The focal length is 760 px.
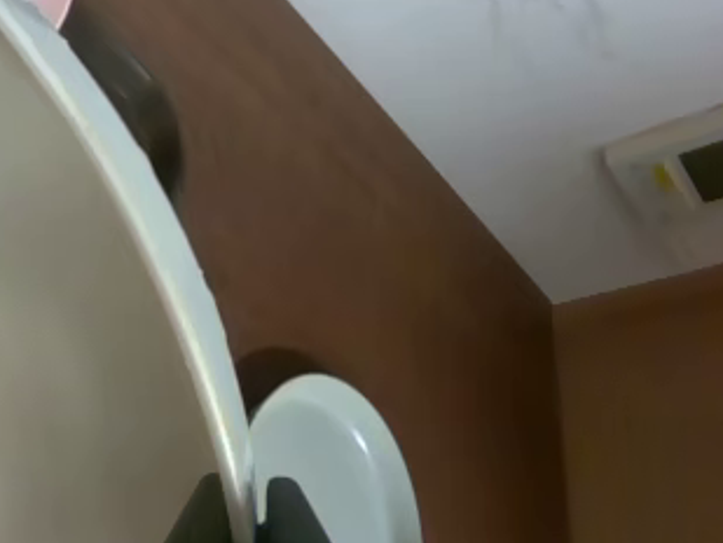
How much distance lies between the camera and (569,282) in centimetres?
91.8

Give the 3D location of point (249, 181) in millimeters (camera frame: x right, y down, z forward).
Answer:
(-75, -59, 493)

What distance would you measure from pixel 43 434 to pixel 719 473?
794 mm

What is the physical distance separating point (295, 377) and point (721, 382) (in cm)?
54.4

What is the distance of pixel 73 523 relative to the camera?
0.108 meters

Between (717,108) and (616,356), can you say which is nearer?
(717,108)

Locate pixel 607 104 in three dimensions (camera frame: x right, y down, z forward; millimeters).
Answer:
(207, -145, 684)

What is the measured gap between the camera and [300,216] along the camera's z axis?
535 millimetres

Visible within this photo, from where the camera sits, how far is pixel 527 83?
667 millimetres

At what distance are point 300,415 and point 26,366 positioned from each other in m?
0.363

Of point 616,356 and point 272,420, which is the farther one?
point 616,356

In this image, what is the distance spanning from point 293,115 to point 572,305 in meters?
0.506

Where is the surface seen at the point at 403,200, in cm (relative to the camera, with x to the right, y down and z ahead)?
(3.4, -6.4, 68.4)

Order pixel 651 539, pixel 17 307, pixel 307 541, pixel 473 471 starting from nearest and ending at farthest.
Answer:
pixel 307 541, pixel 17 307, pixel 473 471, pixel 651 539

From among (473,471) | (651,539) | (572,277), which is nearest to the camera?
(473,471)

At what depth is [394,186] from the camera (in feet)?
2.220

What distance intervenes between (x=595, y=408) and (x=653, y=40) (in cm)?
40.9

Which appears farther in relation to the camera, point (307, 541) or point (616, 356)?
point (616, 356)

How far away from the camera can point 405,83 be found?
0.673m

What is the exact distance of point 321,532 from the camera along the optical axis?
0.078 metres

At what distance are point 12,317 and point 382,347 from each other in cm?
48.9

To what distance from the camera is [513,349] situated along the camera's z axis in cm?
81.3

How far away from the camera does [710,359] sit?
2.753 feet
